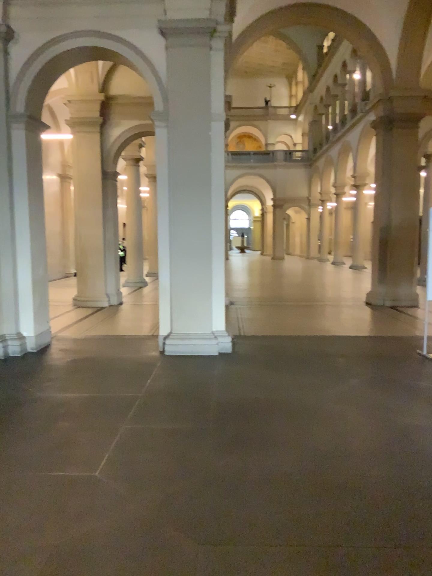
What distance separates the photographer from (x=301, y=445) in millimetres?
3508

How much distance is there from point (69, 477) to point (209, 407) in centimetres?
154

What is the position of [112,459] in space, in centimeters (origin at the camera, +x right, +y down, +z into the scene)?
(-71, 123, 331)

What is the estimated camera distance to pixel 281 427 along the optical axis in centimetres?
384

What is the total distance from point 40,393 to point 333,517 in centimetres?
312

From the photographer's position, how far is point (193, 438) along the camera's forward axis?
364cm

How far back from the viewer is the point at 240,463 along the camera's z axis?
3.23 m

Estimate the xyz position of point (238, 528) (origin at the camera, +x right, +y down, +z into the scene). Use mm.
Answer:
(124, 1308, 2520)

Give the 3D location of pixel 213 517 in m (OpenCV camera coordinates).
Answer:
(-0.01, 1.30, 2.62)

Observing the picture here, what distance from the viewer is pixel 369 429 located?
3.79 m

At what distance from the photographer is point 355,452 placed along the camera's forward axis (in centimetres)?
339

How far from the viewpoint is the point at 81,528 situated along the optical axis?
2521 mm

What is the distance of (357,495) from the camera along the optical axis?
2842 millimetres

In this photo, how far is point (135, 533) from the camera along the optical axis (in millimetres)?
2482
